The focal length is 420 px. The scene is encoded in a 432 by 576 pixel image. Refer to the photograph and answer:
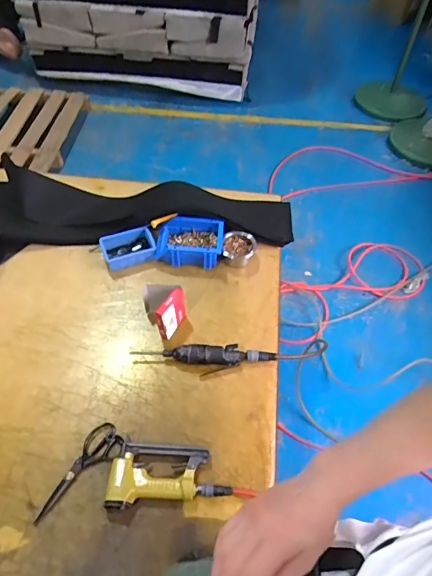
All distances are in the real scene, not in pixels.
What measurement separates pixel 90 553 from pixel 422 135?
247.4 centimetres

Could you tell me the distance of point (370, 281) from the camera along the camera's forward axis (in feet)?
6.105

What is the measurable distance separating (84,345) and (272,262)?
55.4 centimetres

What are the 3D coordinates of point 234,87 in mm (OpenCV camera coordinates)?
(105, -1170, 2445)

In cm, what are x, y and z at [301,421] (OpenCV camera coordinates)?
(30.3, 47.3, 148.2)

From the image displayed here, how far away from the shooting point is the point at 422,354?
1.730m

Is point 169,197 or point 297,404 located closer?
point 169,197

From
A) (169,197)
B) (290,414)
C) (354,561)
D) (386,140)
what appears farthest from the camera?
(386,140)

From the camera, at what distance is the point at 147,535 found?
803mm

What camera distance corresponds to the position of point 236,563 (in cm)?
38.6

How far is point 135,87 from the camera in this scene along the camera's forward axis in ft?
8.210

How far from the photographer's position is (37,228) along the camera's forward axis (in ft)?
4.022

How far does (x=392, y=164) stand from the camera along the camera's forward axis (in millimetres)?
2299

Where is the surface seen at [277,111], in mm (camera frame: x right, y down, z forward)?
(388, -1119, 2665)

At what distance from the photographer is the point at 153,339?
1051 mm

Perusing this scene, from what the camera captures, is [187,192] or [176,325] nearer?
[176,325]

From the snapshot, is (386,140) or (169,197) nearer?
(169,197)

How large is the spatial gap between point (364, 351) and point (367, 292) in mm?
270

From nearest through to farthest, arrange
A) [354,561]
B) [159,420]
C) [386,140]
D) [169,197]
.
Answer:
[354,561] → [159,420] → [169,197] → [386,140]

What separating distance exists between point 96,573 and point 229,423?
14.57 inches

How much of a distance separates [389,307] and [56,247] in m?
1.347

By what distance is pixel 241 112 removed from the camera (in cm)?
256.6

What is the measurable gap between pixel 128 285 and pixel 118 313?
3.79 inches
